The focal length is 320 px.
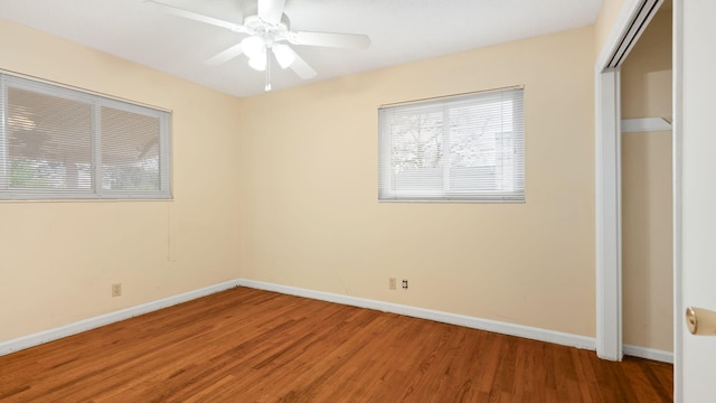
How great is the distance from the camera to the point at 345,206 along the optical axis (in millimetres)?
3646

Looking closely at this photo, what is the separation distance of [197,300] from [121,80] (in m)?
2.51

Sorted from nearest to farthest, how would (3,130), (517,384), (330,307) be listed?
(517,384), (3,130), (330,307)

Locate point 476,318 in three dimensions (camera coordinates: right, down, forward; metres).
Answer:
(1.10, 1.09, 2.95)

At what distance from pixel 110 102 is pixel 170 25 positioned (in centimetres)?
119

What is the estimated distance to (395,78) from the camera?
3330mm

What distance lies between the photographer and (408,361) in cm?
236

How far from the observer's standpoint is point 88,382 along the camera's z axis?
2.08m

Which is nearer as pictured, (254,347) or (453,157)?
(254,347)

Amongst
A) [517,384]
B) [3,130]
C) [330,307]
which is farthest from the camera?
[330,307]

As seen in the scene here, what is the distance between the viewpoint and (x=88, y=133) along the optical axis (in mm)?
2971

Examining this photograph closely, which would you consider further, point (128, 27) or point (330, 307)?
point (330, 307)

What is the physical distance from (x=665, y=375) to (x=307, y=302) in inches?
121

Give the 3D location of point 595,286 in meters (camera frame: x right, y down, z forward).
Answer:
(1.87, 0.66, 2.49)

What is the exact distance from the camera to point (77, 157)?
2891mm

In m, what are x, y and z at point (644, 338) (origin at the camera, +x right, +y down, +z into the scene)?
(2.14, 1.02, 2.37)

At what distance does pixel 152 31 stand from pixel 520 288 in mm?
3799

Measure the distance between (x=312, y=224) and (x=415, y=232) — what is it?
131cm

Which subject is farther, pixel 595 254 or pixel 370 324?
pixel 370 324

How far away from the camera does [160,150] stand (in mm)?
3547

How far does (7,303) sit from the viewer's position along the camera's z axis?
2.48 m

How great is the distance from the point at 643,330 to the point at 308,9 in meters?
3.44

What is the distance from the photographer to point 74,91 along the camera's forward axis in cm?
286
